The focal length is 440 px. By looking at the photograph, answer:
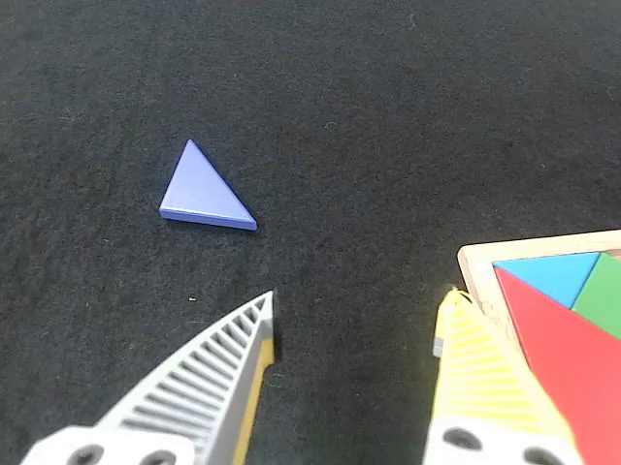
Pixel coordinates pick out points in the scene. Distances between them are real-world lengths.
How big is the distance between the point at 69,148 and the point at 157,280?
0.334 ft

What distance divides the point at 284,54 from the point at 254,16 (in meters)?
0.046

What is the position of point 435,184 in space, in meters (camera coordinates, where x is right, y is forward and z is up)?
(0.061, 0.215, 0.024)

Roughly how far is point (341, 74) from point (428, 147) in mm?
74

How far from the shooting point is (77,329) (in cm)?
18.2

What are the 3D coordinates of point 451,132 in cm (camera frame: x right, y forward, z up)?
(7.5, 23.3, 5.4)

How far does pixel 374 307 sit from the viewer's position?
0.600ft

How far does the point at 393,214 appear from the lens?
20.7 centimetres

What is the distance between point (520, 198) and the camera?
0.685 ft

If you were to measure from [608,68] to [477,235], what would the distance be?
0.487 ft

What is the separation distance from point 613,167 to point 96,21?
0.325 meters

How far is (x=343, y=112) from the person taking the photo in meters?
0.244

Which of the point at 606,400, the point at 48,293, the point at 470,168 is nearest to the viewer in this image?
the point at 606,400

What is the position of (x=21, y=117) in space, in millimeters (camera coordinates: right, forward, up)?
(-166, 252, 67)

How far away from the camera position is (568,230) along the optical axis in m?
0.199

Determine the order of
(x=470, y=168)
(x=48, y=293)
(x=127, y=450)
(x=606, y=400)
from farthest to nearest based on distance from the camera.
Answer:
(x=470, y=168) > (x=48, y=293) > (x=606, y=400) > (x=127, y=450)

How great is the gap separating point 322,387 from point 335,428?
0.015 m

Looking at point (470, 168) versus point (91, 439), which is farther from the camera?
point (470, 168)

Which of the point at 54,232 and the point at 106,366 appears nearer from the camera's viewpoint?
the point at 106,366

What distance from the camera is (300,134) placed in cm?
23.7

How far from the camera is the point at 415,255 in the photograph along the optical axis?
19.5 cm

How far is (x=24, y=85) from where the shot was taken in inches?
10.52
